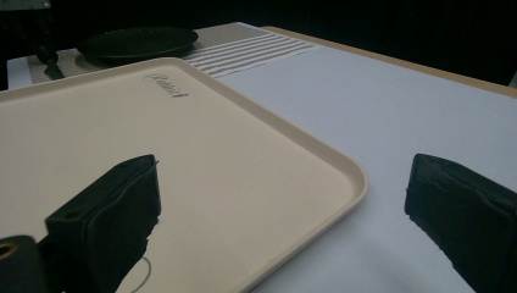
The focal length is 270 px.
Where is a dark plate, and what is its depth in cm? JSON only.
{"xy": [128, 45], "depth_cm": 49.9}
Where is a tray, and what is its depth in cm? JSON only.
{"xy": [259, 186], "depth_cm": 20.8}
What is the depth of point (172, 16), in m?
0.668
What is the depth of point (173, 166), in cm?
22.6
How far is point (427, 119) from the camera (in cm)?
29.6
